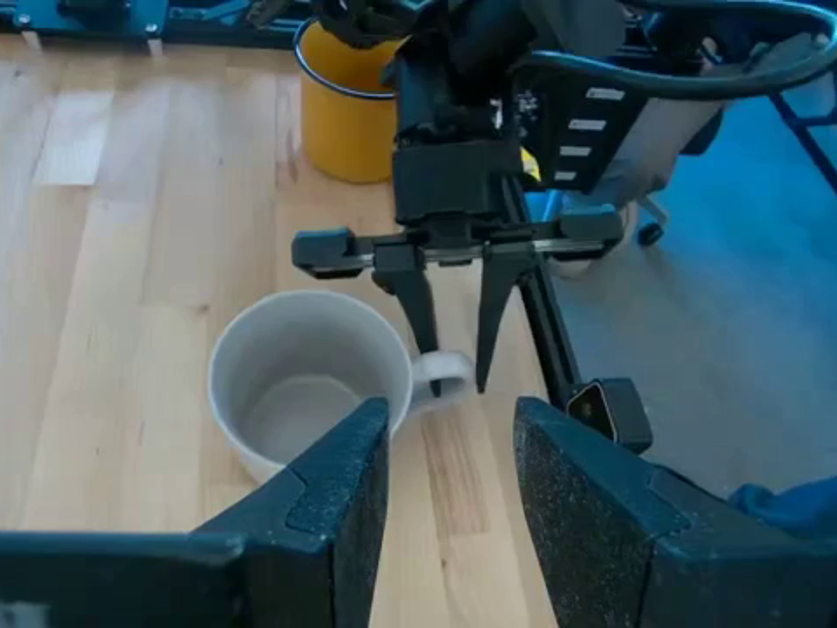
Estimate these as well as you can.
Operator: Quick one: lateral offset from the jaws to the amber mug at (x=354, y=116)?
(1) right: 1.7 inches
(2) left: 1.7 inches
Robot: (2)
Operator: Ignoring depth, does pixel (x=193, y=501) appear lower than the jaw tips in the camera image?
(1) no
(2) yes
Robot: (2)
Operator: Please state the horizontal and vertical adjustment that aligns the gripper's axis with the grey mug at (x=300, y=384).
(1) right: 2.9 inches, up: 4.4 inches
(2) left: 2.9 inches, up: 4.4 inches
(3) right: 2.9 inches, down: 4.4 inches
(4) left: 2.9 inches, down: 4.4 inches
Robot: (4)
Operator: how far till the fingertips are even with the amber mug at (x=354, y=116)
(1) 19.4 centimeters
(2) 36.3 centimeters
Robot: (2)
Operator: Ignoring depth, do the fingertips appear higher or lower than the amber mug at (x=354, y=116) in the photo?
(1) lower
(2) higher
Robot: (1)
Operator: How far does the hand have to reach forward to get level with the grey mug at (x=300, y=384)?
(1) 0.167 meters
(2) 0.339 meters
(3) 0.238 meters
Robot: (3)
